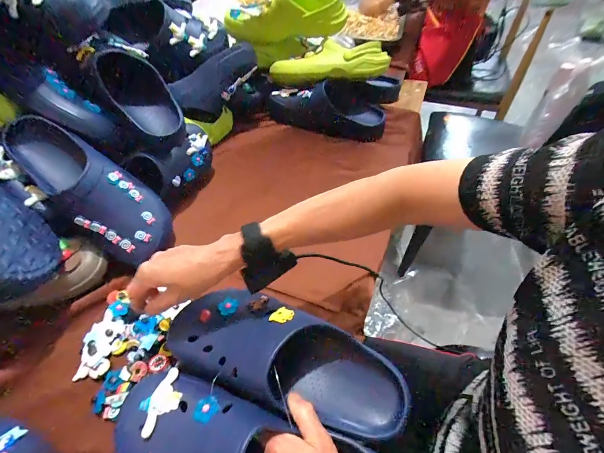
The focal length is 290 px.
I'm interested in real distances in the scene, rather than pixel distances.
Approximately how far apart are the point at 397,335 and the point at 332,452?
0.742m

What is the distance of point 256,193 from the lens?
2.509 feet

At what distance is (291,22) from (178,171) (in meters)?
0.496

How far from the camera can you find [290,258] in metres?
0.371

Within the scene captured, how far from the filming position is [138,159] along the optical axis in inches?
20.14

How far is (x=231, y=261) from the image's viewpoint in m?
0.311

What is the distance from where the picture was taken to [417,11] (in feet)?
3.426

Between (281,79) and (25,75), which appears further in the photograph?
(281,79)

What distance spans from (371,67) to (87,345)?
0.766 metres

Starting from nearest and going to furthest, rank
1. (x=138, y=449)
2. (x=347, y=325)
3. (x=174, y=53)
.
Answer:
(x=138, y=449)
(x=347, y=325)
(x=174, y=53)

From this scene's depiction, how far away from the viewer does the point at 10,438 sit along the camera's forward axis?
12.60 inches

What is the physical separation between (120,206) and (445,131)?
3.278 feet

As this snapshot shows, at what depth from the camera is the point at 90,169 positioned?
1.496 feet

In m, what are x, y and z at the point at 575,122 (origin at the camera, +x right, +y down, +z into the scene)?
(0.714, -0.271, 0.760)

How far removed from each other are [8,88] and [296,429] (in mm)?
650

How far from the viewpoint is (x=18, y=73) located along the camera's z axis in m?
0.465

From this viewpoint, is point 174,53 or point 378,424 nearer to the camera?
point 378,424

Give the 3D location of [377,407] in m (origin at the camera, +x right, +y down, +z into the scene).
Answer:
(0.087, 0.208, 0.335)

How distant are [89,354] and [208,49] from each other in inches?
26.46

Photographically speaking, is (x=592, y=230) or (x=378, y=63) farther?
(x=378, y=63)

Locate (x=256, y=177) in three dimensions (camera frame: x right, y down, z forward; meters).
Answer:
(-0.116, -0.124, 0.743)

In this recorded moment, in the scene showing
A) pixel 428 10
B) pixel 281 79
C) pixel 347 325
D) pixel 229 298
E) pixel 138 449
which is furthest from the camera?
pixel 428 10

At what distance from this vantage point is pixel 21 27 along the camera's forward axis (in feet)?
1.470
